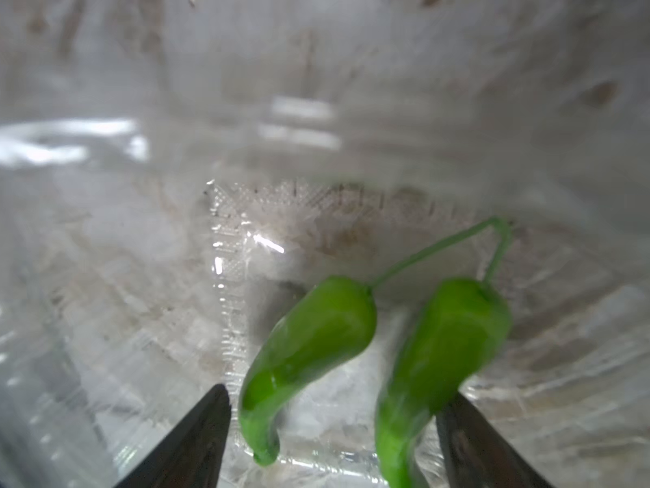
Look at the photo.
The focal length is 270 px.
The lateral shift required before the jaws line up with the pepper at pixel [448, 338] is 3.1 cm to the right.
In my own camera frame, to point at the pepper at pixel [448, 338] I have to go up.
